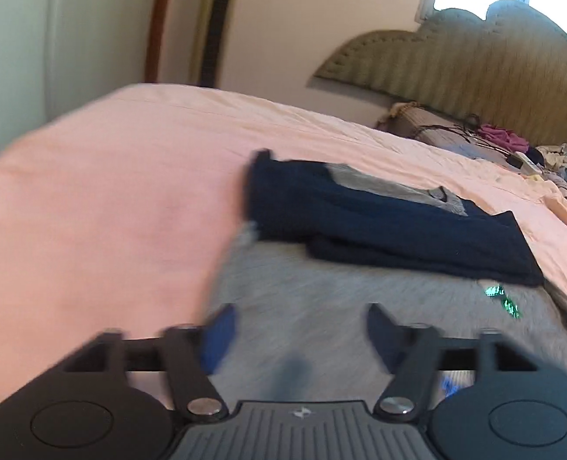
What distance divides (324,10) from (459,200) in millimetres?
1117

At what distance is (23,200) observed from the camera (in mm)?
239

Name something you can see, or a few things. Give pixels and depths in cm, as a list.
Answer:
- pink bedsheet (108, 212): 25.8 cm
- padded green headboard (459, 59): 116.6 cm
- grey knitted sweater (349, 290): 24.4 cm

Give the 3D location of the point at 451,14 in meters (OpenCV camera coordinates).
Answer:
(0.715, -0.944, 1.056)

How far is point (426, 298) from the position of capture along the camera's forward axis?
0.253m

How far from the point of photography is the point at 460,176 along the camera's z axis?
1.796 ft

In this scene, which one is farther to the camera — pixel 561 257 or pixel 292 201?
pixel 561 257

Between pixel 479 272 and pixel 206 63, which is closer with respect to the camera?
pixel 479 272

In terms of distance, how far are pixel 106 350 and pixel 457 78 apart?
5.209 feet

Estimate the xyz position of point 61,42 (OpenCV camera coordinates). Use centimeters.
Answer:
(-59.6, -49.4, 61.0)

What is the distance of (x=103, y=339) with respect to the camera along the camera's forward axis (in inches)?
3.37

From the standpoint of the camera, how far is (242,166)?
38.2 centimetres

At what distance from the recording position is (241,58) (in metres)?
1.257

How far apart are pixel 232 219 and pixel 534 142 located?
71.30 inches

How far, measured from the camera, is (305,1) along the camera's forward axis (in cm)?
111.1

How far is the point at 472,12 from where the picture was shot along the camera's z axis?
103.2 centimetres

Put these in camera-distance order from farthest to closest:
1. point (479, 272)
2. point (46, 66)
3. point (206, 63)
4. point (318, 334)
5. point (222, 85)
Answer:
point (222, 85) > point (206, 63) > point (46, 66) > point (479, 272) > point (318, 334)

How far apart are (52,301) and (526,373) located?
242 millimetres
